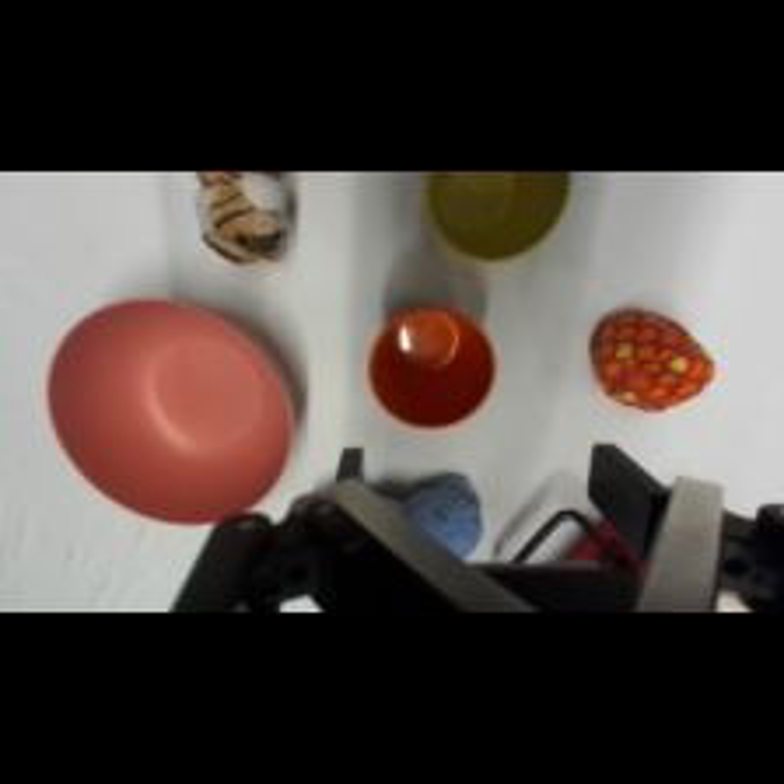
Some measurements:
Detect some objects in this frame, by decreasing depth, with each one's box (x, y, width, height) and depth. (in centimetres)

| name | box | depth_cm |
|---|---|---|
| pink bowl | [49, 301, 245, 224] | 35.3 |
| red object | [371, 308, 126, 122] | 33.2 |
| olive green bowl | [424, 172, 146, 90] | 29.6 |
| orange patterned ball | [592, 312, 122, 101] | 28.5 |
| tiger plush toy | [196, 172, 94, 94] | 25.4 |

